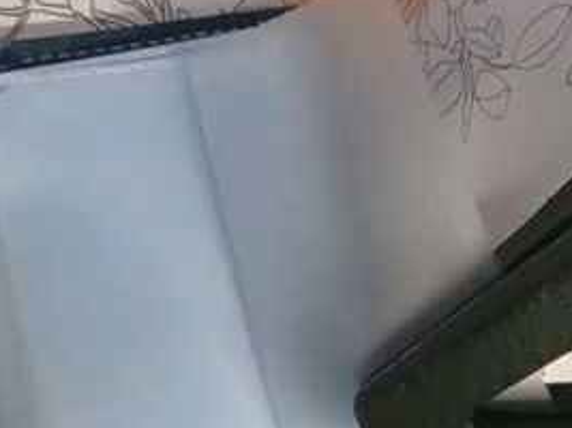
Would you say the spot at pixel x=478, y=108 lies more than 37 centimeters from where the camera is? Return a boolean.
False
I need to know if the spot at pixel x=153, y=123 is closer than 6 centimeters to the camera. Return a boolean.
False
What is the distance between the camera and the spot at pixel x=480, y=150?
18.8 centimeters.
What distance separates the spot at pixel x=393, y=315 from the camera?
14.0 centimeters.
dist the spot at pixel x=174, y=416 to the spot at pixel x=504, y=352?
4.7 centimeters.
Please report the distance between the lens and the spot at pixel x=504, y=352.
12.6 centimeters.
